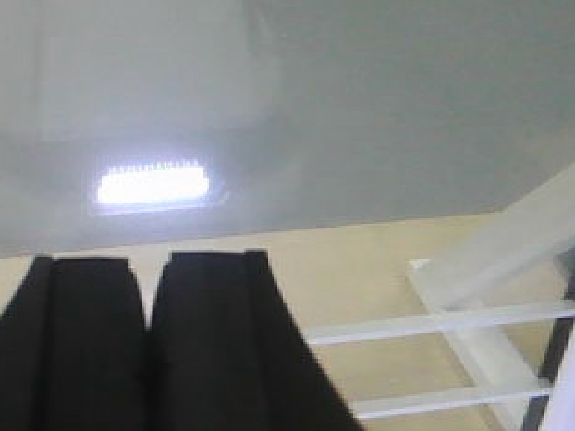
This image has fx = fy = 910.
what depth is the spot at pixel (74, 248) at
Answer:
approximately 0.722 m
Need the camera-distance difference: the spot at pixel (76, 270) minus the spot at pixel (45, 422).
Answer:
approximately 0.026 m
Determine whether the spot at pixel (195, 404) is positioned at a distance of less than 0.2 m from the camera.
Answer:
yes
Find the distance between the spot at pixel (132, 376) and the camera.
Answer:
approximately 0.091 m
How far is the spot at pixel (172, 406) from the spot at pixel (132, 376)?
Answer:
approximately 0.008 m
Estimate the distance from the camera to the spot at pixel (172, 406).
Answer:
approximately 0.085 m
